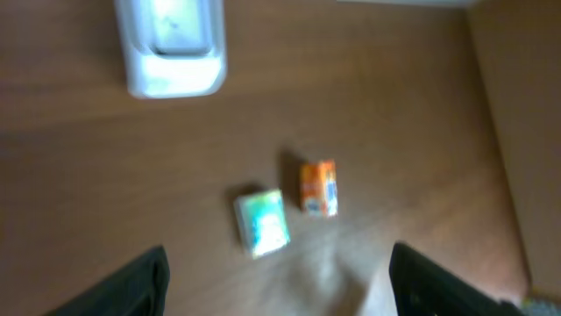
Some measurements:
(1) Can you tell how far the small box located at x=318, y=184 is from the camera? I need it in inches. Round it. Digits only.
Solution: 16
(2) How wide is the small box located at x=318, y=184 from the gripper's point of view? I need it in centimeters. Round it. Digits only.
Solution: 5
